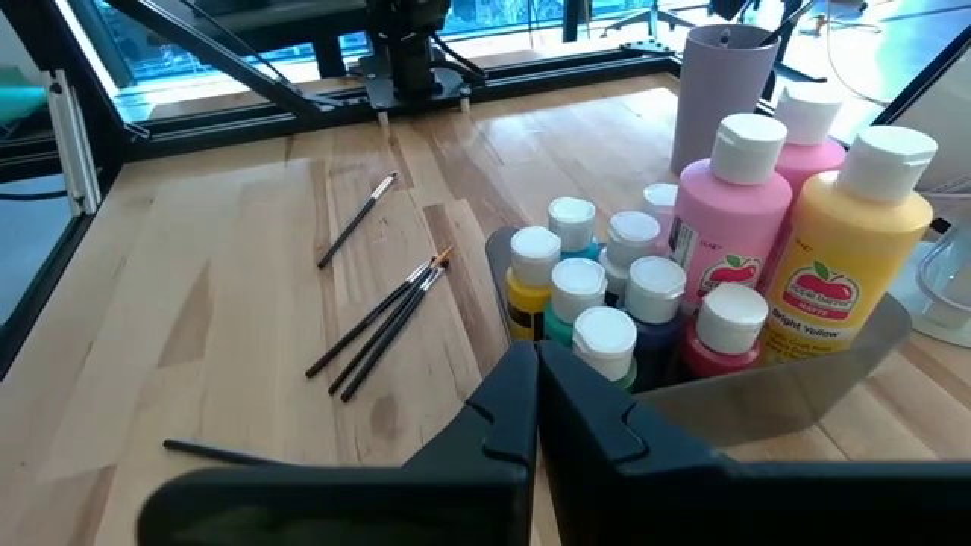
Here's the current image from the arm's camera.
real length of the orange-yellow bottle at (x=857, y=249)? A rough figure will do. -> 0.12 metres
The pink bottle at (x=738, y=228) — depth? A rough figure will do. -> 0.22 metres
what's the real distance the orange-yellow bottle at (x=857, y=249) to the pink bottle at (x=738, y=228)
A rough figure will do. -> 0.05 metres
